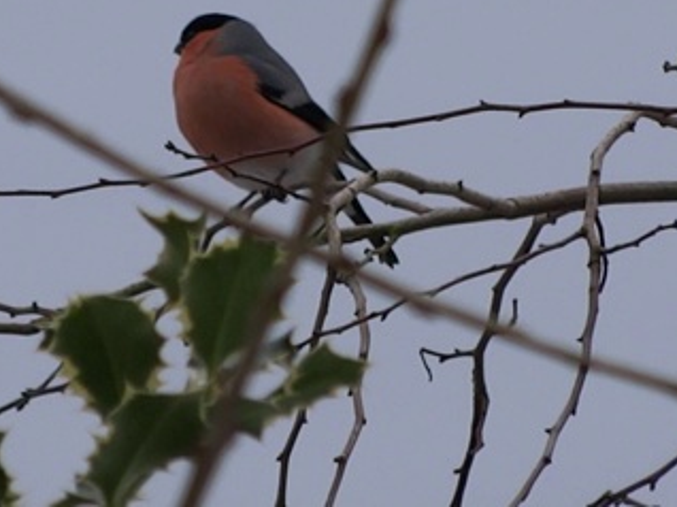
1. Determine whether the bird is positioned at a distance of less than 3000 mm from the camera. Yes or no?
yes
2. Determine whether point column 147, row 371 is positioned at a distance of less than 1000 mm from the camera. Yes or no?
yes
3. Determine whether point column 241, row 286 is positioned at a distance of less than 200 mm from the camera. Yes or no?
no
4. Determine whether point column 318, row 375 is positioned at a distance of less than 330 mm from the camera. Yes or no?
no
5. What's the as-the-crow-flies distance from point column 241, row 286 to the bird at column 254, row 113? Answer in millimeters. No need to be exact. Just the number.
817
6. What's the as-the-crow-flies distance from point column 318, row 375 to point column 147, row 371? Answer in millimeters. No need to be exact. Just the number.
33
